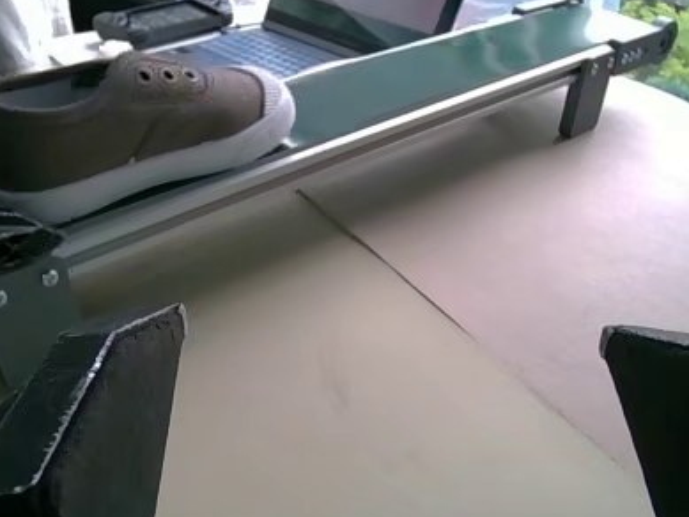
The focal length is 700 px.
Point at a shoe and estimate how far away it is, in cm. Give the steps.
Pixel: (61, 149)
Edge pixels: (119, 56), (147, 188)
Size in pixels = √((147 − 119)² + (188 − 56)²) = 135 px
Actual size ≈ 6.4 cm
Distance from the camera = focal length × actual size / size in pixels = 700 × 6.4 / 135 = 33.2 cm
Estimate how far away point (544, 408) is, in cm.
34.6
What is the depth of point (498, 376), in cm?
36.3
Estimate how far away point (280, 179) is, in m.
0.408
